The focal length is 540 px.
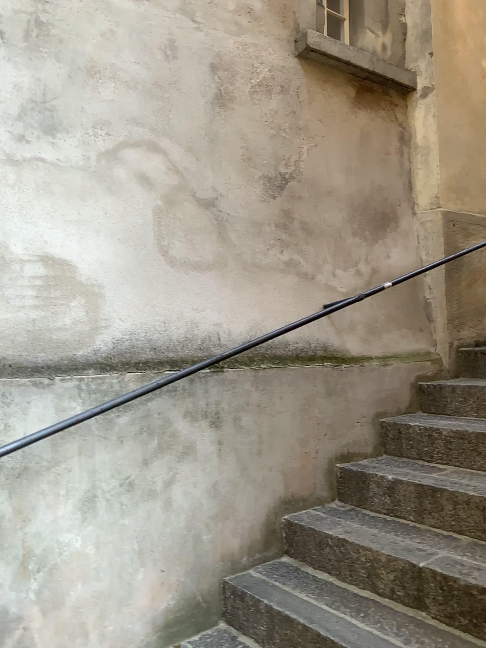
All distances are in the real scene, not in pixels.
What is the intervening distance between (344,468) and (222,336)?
2.53 ft

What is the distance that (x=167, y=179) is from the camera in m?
2.23

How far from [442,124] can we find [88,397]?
2513 millimetres

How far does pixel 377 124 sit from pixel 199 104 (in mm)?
1133

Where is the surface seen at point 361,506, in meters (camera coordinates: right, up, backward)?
(0.49, -0.76, -2.24)

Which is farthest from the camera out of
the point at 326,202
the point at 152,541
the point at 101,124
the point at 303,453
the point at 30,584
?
the point at 326,202

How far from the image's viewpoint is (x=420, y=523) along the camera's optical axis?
200 cm

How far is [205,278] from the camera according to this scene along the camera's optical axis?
2252 millimetres

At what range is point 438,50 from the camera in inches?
126

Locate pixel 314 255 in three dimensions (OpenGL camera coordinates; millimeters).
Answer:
(336, 320, -2600)

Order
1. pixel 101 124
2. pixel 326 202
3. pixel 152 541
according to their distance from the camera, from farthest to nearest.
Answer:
pixel 326 202 → pixel 101 124 → pixel 152 541

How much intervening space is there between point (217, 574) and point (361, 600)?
1.77ft

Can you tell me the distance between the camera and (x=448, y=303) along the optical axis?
2889mm

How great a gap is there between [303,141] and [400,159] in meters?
0.69

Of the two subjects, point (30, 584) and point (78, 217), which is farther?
point (78, 217)

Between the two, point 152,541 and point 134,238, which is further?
point 134,238

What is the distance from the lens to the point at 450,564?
1.66m

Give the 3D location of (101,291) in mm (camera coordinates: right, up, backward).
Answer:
(-523, 114, -1979)

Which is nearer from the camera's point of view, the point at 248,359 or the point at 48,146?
the point at 48,146

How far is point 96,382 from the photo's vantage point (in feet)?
6.11

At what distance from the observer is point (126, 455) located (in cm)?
188

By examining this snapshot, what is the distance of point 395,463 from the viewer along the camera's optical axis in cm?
232

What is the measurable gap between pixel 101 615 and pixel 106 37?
2.11 m
